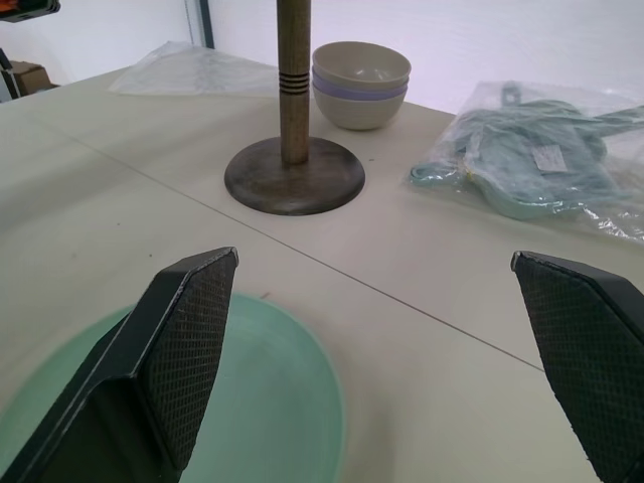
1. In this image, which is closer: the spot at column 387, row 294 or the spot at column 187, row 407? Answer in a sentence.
The spot at column 187, row 407 is the nearer one.
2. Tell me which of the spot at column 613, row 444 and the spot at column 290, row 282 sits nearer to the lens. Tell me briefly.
Closer: the spot at column 613, row 444
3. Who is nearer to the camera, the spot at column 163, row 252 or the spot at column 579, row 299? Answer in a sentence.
The spot at column 579, row 299 is closer.
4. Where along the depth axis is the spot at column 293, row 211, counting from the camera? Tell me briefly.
Roughly 40.0 cm from the viewpoint.
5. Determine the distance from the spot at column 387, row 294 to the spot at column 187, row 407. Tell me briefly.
Roughly 26.8 cm in a straight line.
